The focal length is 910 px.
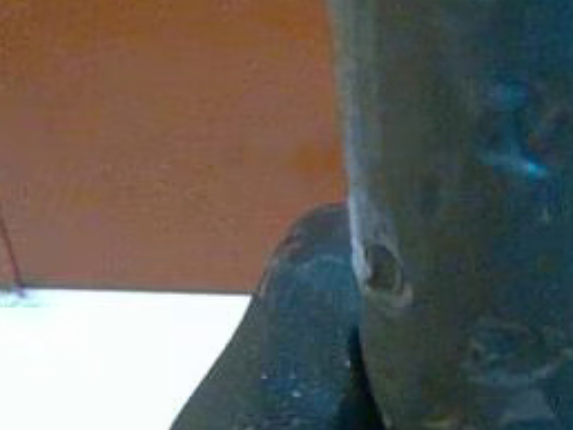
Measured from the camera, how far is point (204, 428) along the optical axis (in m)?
0.062

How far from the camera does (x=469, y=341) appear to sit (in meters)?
0.055

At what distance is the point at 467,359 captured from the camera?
0.184ft

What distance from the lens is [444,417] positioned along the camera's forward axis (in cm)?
5.9

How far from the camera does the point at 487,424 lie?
58 mm

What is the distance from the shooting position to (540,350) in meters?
0.055

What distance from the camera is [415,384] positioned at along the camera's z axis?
5.9 cm

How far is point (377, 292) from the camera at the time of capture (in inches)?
2.28
